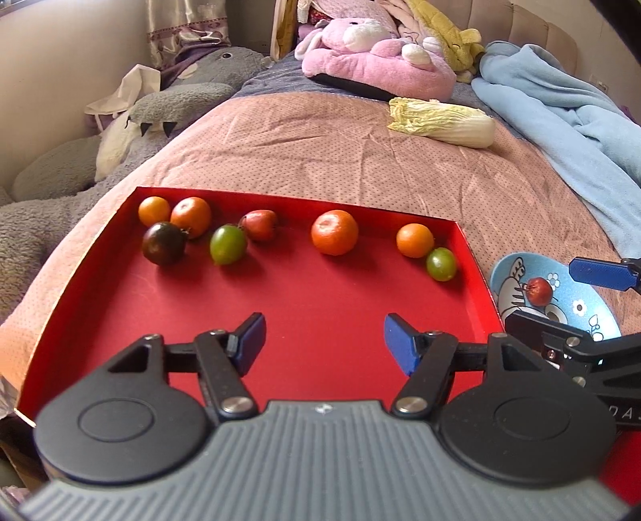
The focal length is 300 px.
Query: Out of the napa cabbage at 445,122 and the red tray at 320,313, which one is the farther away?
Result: The napa cabbage is the more distant one.
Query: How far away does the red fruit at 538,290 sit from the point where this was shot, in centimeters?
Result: The red fruit at 538,290 sits about 25.3 cm away.
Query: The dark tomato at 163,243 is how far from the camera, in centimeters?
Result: Maybe 21.4 cm.
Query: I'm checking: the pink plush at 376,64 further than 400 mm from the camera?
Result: Yes
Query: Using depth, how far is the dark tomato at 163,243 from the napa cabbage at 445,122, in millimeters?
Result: 484 mm or so.
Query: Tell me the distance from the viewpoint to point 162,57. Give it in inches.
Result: It's 43.4 in away.
